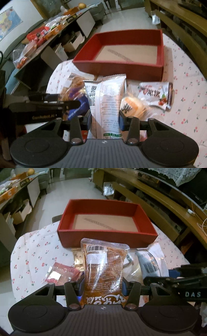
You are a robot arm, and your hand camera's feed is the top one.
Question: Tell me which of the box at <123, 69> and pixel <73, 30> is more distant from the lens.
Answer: pixel <73, 30>

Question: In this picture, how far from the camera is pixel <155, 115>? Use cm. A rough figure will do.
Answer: 19 centimeters

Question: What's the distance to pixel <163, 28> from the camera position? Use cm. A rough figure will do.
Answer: 58 centimeters

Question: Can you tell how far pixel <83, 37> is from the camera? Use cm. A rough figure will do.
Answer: 96 centimeters

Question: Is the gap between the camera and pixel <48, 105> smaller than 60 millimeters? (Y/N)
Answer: N

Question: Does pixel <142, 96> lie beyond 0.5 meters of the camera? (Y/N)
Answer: N

